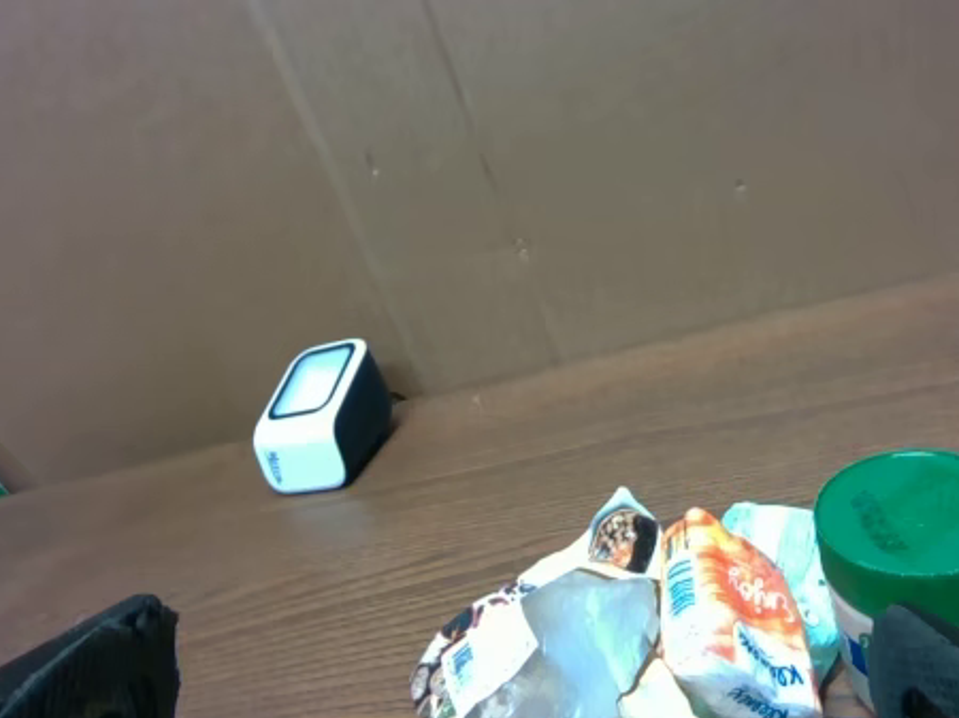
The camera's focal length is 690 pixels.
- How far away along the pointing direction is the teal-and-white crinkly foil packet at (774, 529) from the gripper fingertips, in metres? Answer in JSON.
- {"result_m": 0.19}
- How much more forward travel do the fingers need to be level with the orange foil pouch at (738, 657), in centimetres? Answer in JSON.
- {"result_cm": 11}
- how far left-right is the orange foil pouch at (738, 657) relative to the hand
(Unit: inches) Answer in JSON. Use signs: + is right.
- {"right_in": 3}
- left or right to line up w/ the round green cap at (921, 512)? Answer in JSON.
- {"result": "right"}
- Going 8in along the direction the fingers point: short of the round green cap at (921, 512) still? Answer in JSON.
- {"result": false}
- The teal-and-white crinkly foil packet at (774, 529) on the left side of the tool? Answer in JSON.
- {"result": false}
